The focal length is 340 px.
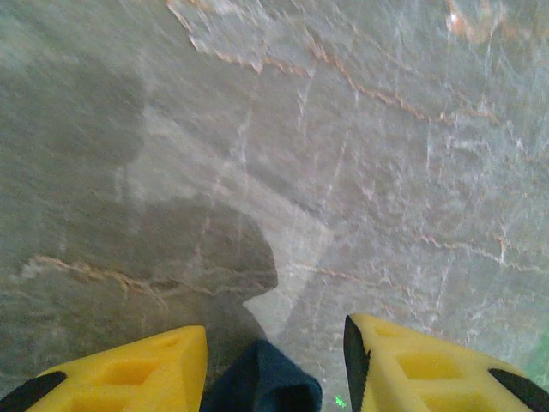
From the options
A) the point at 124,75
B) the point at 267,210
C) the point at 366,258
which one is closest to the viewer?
the point at 124,75

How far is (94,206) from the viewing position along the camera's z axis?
0.07 m

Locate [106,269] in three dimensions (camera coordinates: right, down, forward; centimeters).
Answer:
(-3.8, 1.5, 7.9)

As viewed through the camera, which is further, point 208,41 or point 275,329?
point 275,329

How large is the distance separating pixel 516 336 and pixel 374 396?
0.19m

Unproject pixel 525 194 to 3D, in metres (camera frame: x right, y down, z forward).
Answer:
(0.127, -0.006, 0.167)

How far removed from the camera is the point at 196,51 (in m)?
0.08

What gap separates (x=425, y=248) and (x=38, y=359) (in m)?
0.13

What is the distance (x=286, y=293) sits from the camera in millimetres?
106

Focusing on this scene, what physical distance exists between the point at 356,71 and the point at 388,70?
0.01 m

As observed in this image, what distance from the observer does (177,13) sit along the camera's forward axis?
2.91 inches

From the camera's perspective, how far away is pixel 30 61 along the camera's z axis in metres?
0.06

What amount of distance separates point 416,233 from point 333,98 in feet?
0.22

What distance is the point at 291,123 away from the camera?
9.4cm

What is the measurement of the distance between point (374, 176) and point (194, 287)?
2.68 inches

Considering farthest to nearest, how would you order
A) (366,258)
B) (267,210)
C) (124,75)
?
(366,258), (267,210), (124,75)

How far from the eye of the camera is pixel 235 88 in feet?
0.28

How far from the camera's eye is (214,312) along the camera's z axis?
0.10m

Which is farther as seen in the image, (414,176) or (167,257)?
(414,176)

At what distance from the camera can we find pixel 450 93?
12.3cm

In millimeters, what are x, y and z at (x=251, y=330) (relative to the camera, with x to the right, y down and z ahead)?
(-6, 38, 103)

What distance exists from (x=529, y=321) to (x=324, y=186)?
0.19 m

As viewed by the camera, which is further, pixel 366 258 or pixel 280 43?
pixel 366 258
